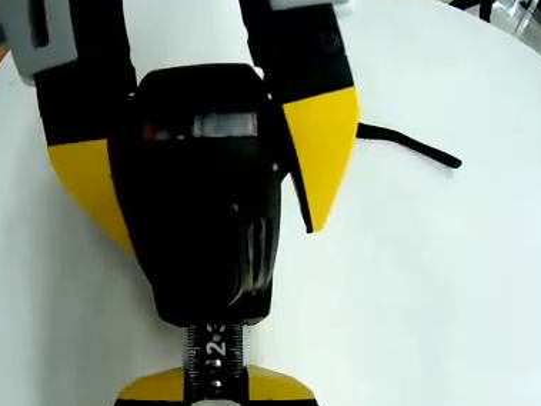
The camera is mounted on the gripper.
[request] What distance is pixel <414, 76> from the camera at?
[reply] 239mm
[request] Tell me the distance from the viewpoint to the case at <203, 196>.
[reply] 74mm
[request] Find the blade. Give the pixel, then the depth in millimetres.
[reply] <216, 349>, 108mm
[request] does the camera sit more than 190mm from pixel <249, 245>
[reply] No
